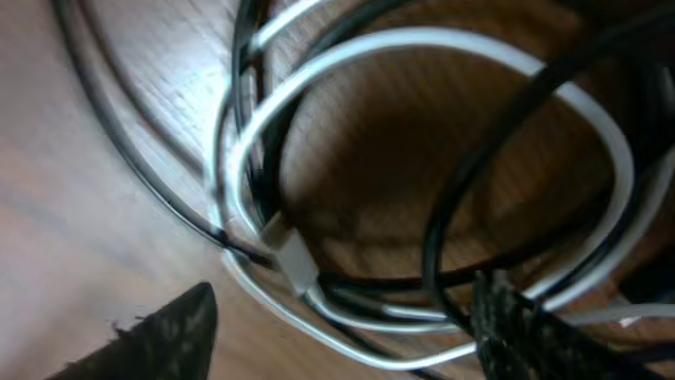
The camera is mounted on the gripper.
The z-distance from the camera to the surface at (541, 285) is 0.110 m.
In this photo, of the surface at (468, 90) and the surface at (281, 214), the one closer to the camera is the surface at (468, 90).
The scene depth at the surface at (484, 20) is 0.082 m.
The z-distance from the camera to the surface at (670, 219) is 0.099 m.
